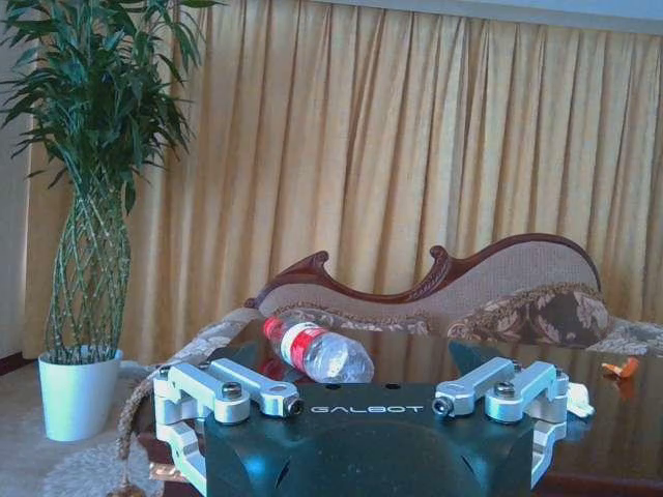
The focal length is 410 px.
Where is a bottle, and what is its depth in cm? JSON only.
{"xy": [329, 357], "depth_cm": 46.8}
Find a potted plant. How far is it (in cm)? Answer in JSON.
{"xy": [95, 75], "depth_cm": 163.3}
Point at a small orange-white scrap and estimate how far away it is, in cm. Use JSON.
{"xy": [627, 370], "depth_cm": 62.4}
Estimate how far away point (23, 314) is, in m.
2.456
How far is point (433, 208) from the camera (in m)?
2.456
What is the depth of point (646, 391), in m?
0.576
